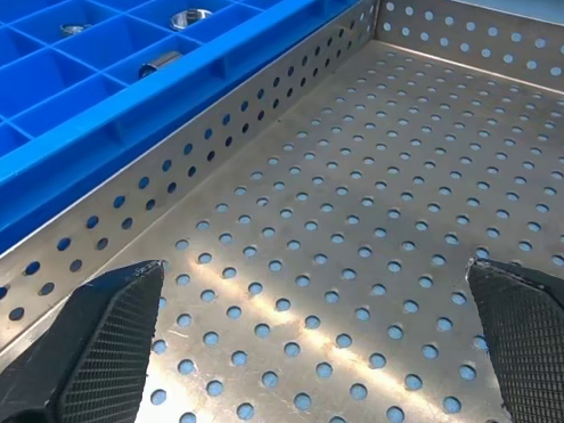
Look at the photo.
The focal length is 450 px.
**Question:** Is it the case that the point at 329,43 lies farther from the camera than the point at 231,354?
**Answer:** Yes.

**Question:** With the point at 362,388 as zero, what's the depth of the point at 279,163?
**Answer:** 9.4 cm behind.

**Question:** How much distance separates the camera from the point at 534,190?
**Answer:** Roughly 26.1 cm from the viewpoint.

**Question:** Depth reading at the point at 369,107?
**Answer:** Around 32.0 cm.

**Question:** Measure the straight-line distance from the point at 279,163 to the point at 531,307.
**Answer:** About 21.0 cm apart.

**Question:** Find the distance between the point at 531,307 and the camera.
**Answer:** Roughly 8.0 cm.

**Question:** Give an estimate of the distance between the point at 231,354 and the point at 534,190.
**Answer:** I get 19.3 cm.

